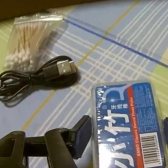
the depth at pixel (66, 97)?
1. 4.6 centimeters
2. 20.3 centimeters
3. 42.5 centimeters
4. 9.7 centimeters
2
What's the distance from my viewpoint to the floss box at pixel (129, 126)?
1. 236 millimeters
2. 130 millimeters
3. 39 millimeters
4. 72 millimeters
2
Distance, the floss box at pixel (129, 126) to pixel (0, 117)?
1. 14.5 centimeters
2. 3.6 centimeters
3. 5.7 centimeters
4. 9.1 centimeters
1
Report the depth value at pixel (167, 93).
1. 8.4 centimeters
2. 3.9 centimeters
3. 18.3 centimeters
3
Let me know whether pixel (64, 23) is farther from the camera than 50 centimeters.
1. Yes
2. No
2
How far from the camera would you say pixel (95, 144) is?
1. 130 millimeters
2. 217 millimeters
1
